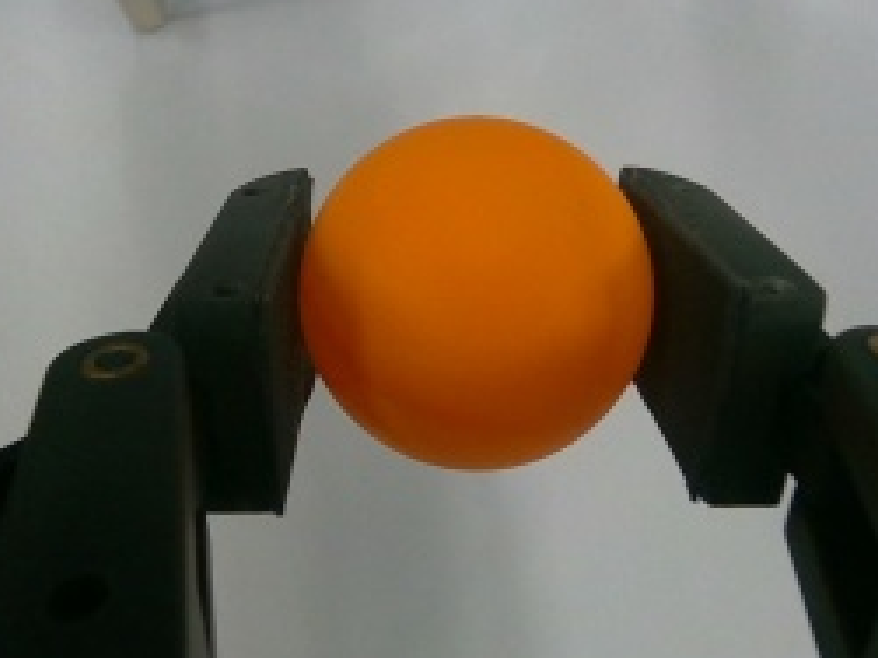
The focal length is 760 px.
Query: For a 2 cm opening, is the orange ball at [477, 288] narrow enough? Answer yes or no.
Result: No.
